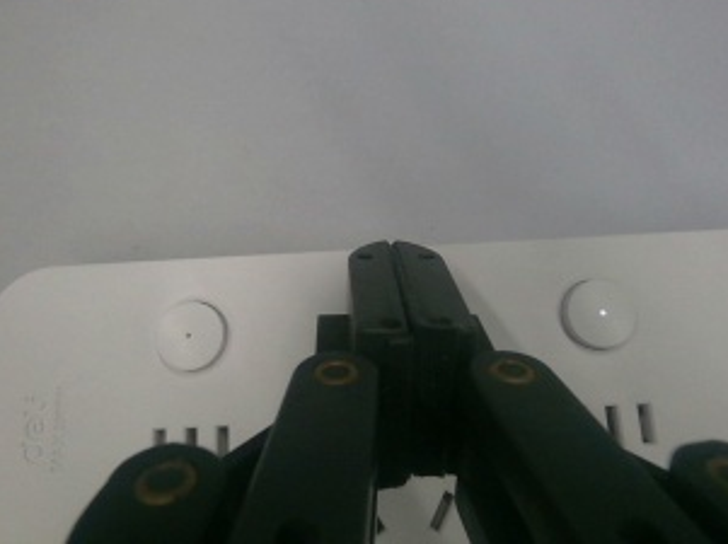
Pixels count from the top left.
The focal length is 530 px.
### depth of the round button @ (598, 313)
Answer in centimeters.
Roughly 11 cm from the viewpoint.

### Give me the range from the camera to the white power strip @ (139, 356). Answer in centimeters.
Roughly 11 cm.

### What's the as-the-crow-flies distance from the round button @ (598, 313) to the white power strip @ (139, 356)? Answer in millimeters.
About 95 mm, straight-line.

